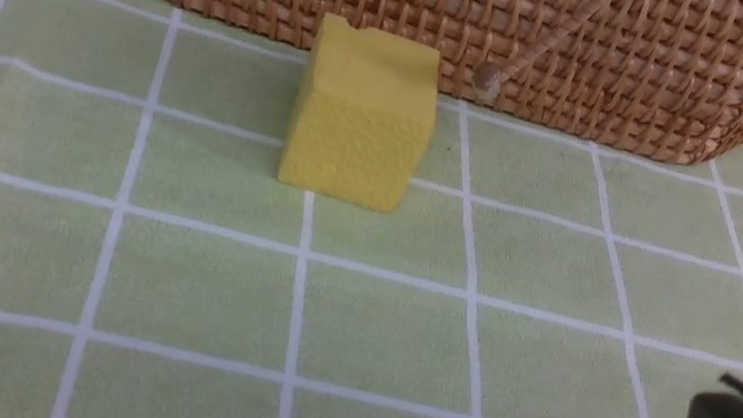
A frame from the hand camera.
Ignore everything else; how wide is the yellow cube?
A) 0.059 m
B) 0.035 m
B) 0.035 m

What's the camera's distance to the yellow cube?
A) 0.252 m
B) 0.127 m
A) 0.252 m

